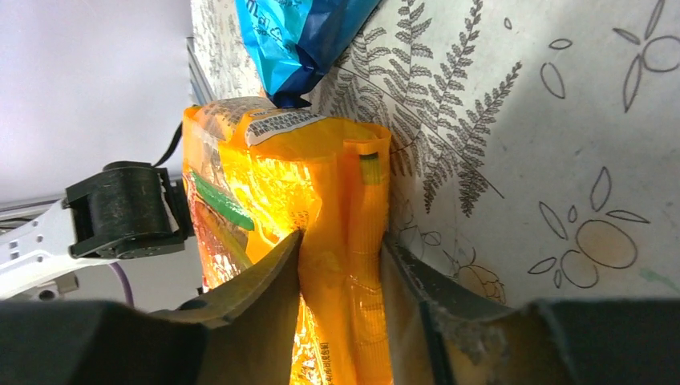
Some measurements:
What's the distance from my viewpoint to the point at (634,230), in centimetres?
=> around 7.6 centimetres
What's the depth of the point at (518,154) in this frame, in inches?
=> around 3.8 inches
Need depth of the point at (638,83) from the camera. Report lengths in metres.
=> around 0.070 metres
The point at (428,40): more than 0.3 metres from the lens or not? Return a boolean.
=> false
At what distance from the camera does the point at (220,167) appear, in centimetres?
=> around 15.3 centimetres
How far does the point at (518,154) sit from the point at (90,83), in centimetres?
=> around 62.0 centimetres
